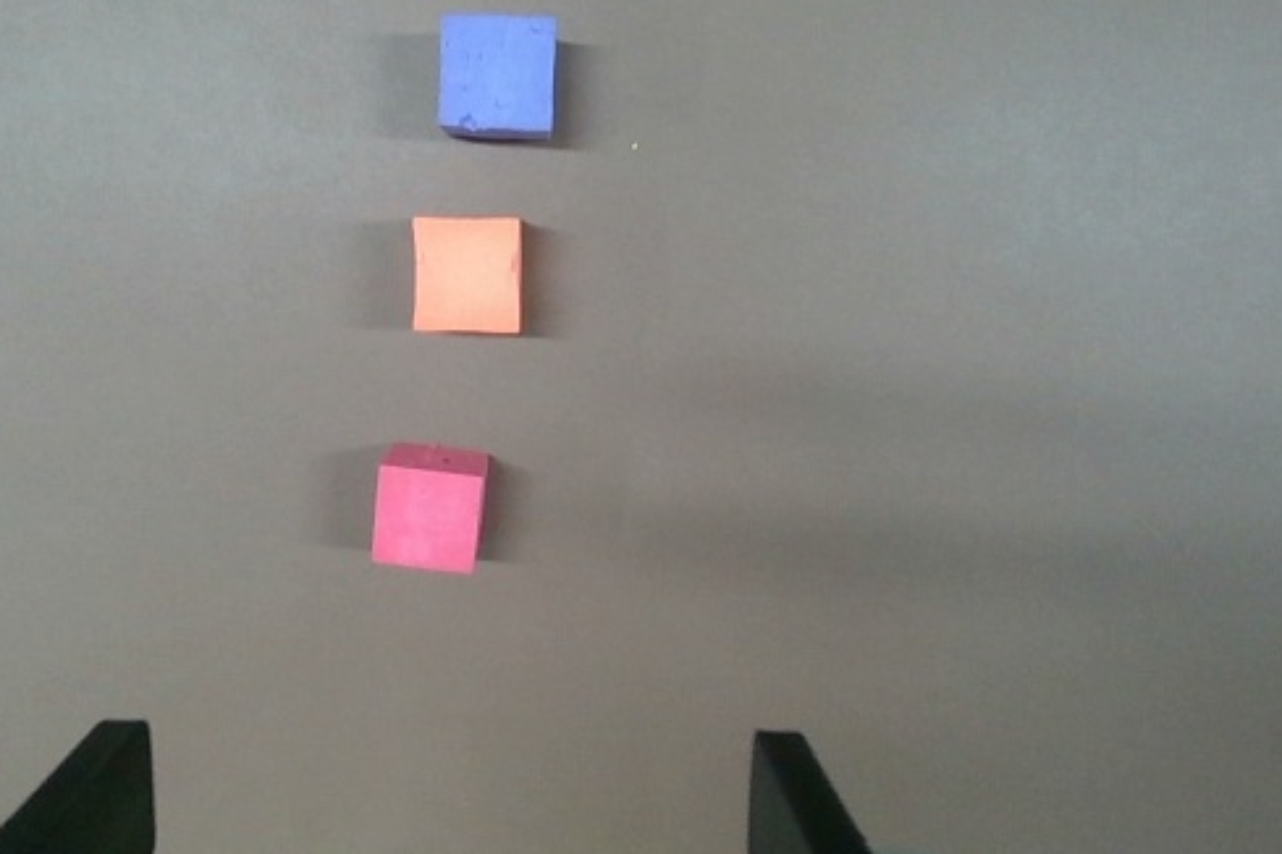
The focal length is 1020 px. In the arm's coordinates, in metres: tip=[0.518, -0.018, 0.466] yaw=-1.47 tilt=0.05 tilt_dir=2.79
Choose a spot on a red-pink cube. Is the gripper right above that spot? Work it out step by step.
Red-pink cube: at (431, 512)
Spot straight below the gripper: (516, 405)
Error right in the picture ≈ -0.049 m
Error up in the picture ≈ -0.053 m
Picture right, in the arm's axes = (cos(yaw), sin(yaw)) = (cos(-1.47), sin(-1.47)) = (0.101, -0.995)
Picture up, in the arm's axes = (-sin(yaw), cos(yaw)) = (0.995, 0.101)
Move = error right × picture right + error up × picture up = -0.049 × (0.101, -0.995) + (-0.053) × (0.995, 0.101) = (-0.058, 0.043) m
Goal = tip + move = (0.518, -0.018) + (-0.058, 0.043) = (0.460, 0.025) m
Distance to move = √((-0.058)² + 0.043²) = 0.072 m
Lined up (within 0.02 m)? 0.072 ≥ 0.02, so no
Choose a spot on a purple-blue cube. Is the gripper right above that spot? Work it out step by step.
Purple-blue cube: at (499, 74)
Spot straight below the gripper: (516, 405)
Error right in the picture ≈ -0.003 m
Error up in the picture ≈ 0.187 m
Picture right, in the arm's axes = (cos(yaw), sin(yaw)) = (cos(-1.47), sin(-1.47)) = (0.101, -0.995)
Picture up, in the arm's axes = (-sin(yaw), cos(yaw)) = (0.995, 0.101)
Move = error right × picture right + error up × picture up = -0.003 × (0.101, -0.995) + 0.187 × (0.995, 0.101) = (0.186, 0.022) m
Goal = tip + move = (0.518, -0.018) + (0.186, 0.022) = (0.704, 0.004) m
Distance to move = √(0.186² + 0.022²) = 0.187 m
Lined up (within 0.02 m)? 0.187 ≥ 0.02, so no
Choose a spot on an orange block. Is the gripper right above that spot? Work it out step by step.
Orange block: at (470, 273)
Spot straight below the gripper: (516, 405)
Error right in the picture ≈ -0.022 m
Error up in the picture ≈ 0.082 m
Picture right, in the arm's axes = (cos(yaw), sin(yaw)) = (cos(-1.47), sin(-1.47)) = (0.101, -0.995)
Picture up, in the arm's axes = (-sin(yaw), cos(yaw)) = (0.995, 0.101)
Move = error right × picture right + error up × picture up = -0.022 × (0.101, -0.995) + 0.082 × (0.995, 0.101) = (0.079, 0.030) m
Goal = tip + move = (0.518, -0.018) + (0.079, 0.030) = (0.597, 0.012) m
Distance to move = √(0.079² + 0.030²) = 0.085 m
Lined up (within 0.02 m)? 0.085 ≥ 0.02, so no
